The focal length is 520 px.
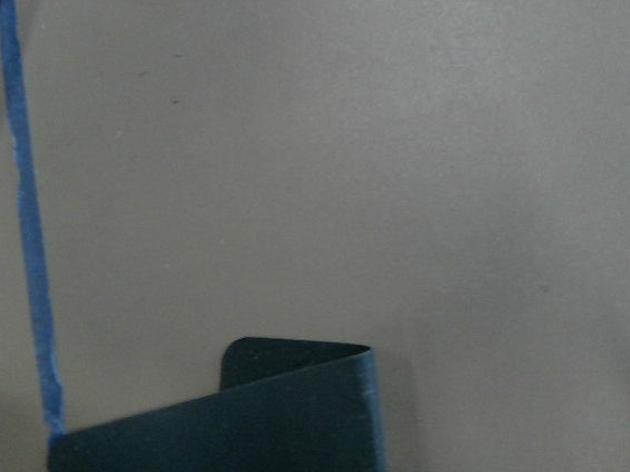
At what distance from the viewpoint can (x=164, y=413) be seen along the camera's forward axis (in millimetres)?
209

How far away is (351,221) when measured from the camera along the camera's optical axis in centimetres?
20.7

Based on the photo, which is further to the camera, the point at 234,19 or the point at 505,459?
the point at 234,19

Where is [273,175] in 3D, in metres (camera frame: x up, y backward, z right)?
(0.025, -0.212, -0.017)

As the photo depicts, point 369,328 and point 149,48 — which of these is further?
point 149,48

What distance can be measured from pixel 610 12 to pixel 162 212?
0.649ft

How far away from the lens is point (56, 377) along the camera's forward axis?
0.708 ft

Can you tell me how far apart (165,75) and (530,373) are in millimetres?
190

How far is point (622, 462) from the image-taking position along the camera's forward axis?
0.618 feet

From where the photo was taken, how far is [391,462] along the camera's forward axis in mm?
197

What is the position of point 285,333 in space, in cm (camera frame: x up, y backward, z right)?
(-3.9, -20.6, -1.2)

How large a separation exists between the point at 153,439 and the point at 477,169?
168 mm

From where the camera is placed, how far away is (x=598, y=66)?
7.90 inches

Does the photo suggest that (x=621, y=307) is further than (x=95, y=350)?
No

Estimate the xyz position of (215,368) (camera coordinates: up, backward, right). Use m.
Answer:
(-0.053, -0.208, -0.040)

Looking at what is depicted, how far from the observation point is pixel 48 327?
0.715 feet

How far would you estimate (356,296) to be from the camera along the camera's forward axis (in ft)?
0.669

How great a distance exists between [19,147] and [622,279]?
25.3 cm

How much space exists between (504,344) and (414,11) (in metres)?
0.138

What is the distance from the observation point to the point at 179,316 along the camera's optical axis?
21.2cm
